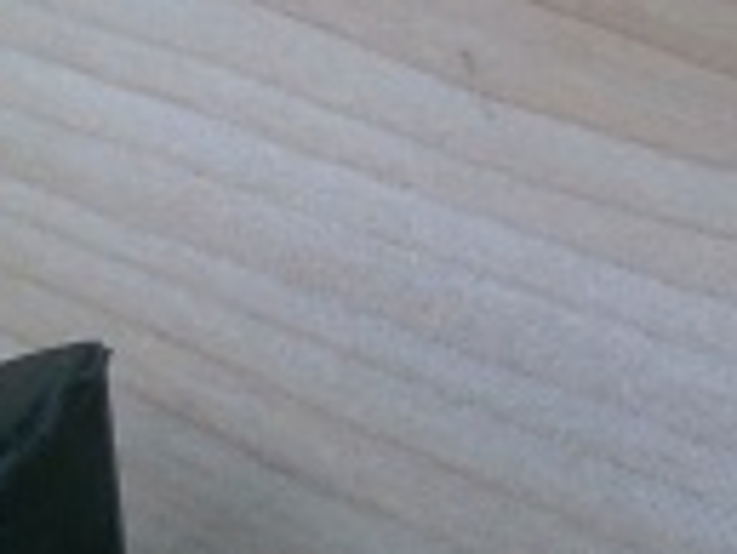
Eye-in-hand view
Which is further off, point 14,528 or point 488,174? point 488,174
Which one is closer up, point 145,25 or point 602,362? point 602,362
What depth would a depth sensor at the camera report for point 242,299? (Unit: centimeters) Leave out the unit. 11.7
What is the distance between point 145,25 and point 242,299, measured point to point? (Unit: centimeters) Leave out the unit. 3.6
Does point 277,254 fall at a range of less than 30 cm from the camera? Yes.
